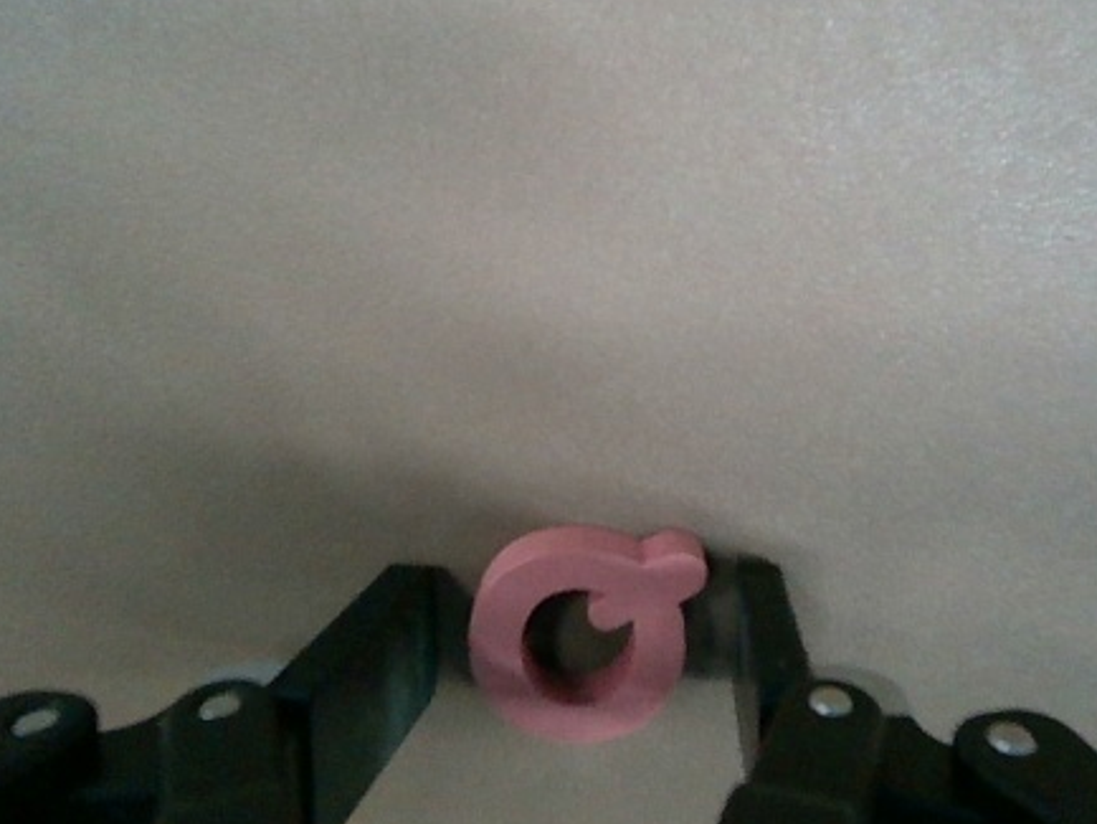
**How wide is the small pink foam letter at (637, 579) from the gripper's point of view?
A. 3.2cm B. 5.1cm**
A

